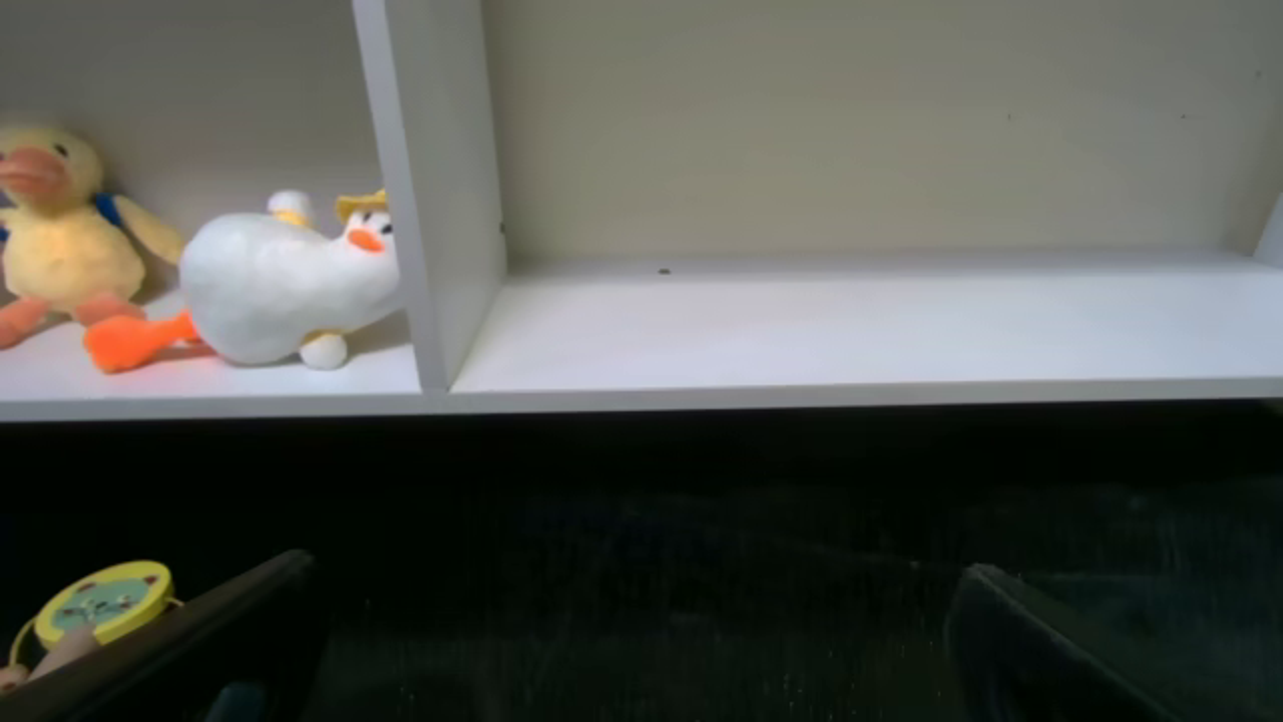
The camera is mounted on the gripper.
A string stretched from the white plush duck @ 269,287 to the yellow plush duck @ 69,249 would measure 17 cm.
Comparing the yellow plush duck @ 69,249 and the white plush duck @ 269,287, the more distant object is the yellow plush duck.
